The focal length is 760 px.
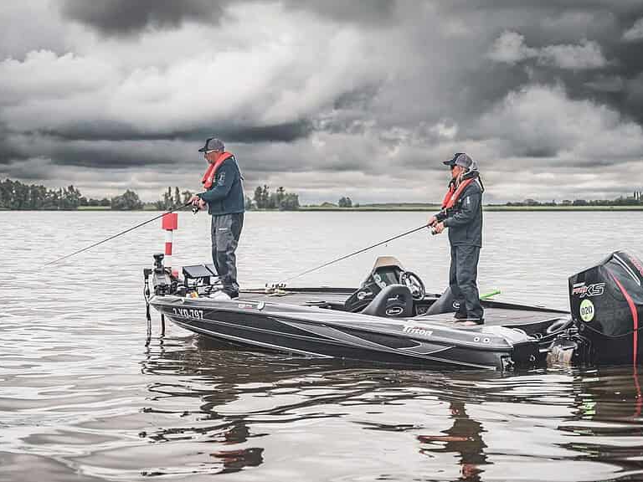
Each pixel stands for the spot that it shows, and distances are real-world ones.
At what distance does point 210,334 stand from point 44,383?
2.60 metres

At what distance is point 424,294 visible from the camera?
418 inches

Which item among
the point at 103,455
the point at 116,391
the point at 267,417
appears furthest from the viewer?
the point at 116,391

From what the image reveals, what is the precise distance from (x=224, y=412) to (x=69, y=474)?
75.8 inches

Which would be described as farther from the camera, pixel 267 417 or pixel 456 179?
pixel 456 179

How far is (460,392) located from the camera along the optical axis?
296 inches

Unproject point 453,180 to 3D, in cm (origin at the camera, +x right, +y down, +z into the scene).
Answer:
(167, -77, 954)

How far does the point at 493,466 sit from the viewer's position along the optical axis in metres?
5.20

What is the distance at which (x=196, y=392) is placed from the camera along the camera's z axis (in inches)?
308

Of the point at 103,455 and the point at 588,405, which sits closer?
the point at 103,455

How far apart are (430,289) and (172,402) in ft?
41.1

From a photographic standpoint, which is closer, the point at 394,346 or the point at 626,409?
the point at 626,409

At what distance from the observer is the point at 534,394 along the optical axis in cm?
742

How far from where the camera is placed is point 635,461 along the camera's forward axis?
5.26 metres

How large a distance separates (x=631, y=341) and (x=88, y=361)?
644 centimetres

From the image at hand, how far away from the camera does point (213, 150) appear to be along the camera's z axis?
37.5ft

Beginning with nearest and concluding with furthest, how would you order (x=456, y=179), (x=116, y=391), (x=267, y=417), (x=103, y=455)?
(x=103, y=455) → (x=267, y=417) → (x=116, y=391) → (x=456, y=179)

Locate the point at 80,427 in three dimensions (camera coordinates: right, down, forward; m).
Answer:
(-2.01, 1.56, 6.44)

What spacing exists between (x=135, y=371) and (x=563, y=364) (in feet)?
16.2

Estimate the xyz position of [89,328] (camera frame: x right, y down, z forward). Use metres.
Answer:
(-3.78, 1.43, 12.57)

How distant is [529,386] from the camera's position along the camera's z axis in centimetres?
781

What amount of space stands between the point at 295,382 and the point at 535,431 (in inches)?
117

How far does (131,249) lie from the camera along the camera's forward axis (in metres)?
40.1
